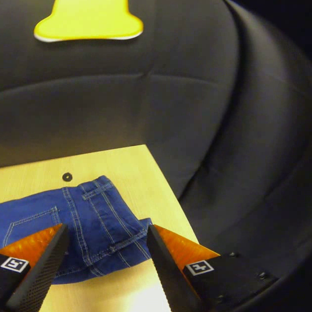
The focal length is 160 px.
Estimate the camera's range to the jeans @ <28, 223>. 16.5 cm
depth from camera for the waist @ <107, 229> 19.4 cm
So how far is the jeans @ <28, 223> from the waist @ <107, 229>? 13.0 cm
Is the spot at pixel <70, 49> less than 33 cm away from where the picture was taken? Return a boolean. true
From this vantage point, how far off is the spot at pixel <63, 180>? 27.4 cm
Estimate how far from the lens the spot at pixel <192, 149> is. 52.3 cm
